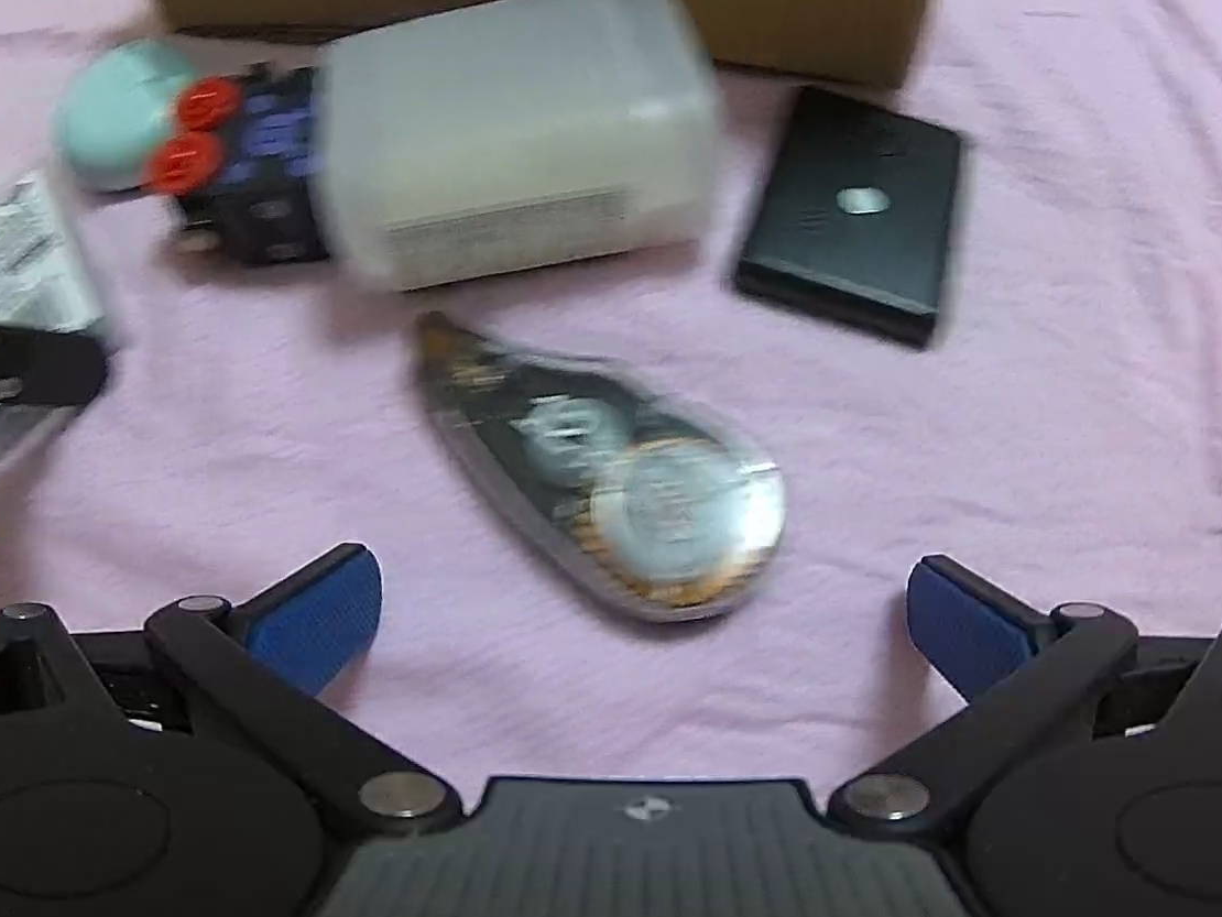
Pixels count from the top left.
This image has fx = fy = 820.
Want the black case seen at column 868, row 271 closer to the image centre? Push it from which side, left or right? right
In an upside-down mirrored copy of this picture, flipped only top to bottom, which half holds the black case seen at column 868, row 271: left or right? right
